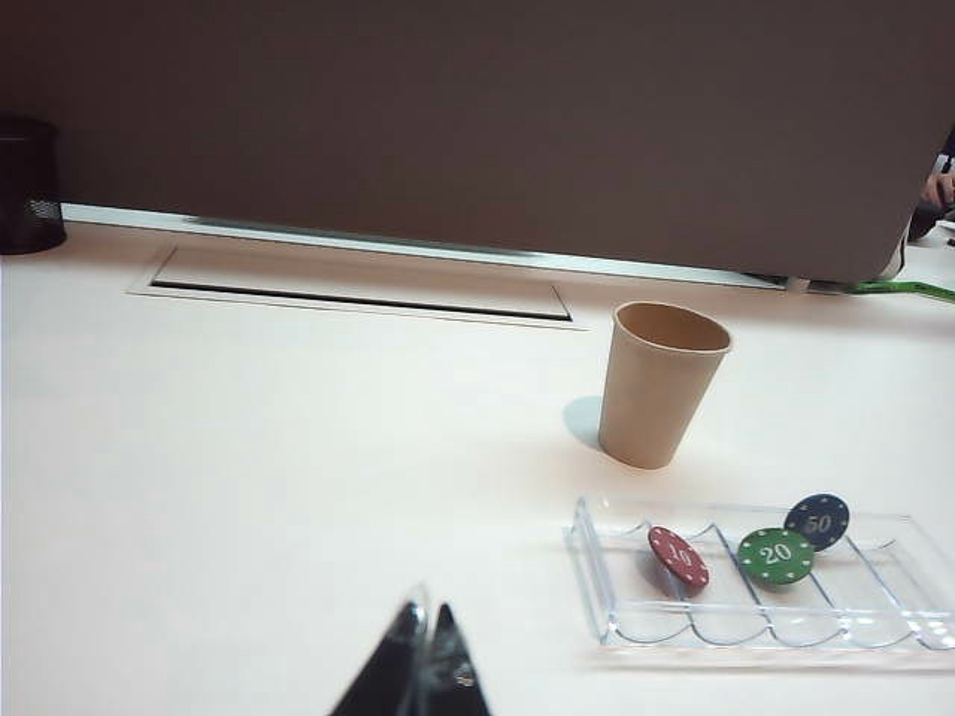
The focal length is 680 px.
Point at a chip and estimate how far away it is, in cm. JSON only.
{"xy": [821, 518], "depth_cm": 38.3}
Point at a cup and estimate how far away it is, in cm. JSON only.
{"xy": [667, 349], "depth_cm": 39.5}
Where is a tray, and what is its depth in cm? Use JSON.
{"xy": [876, 592], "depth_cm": 37.1}
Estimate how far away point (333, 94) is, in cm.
61.9
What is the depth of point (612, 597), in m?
0.33
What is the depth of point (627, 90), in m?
0.65
